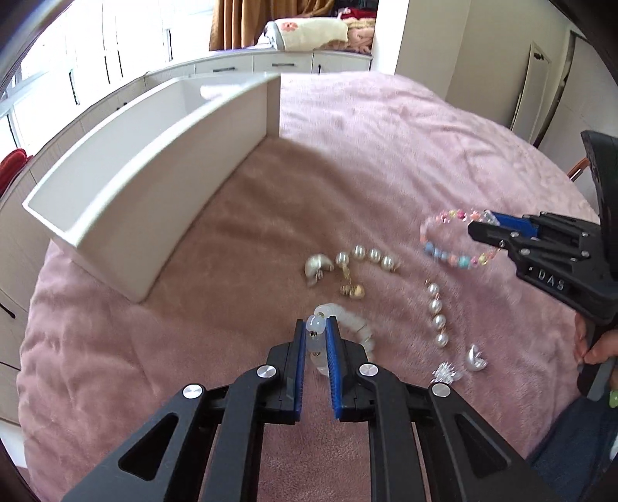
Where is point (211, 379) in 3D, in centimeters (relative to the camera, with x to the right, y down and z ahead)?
(-6.9, 7.8, 14.1)

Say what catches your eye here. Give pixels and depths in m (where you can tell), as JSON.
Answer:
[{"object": "milky white bead bracelet", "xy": [355, 326]}, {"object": "pink blanket", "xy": [386, 155], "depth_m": 0.294}, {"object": "white open box", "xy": [155, 185], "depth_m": 0.135}]

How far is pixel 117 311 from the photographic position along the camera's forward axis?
153 millimetres

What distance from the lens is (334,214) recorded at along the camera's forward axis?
22.8 centimetres

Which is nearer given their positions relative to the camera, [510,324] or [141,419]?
[141,419]

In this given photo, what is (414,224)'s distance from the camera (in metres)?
0.231

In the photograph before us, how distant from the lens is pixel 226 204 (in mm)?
225

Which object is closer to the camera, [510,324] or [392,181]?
[510,324]

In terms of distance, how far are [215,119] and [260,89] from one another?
0.096 m

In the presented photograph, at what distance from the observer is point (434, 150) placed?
0.306 metres

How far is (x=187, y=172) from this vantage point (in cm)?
16.9

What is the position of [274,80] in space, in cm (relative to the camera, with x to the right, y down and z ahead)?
(-4.6, -23.1, 22.5)

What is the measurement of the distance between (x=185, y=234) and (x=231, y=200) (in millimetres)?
59

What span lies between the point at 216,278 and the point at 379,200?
18.2 centimetres

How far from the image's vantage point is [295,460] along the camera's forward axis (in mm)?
117

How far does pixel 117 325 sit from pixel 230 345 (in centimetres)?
10.8

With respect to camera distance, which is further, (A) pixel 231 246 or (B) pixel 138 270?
(A) pixel 231 246

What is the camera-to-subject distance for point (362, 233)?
21.9 cm
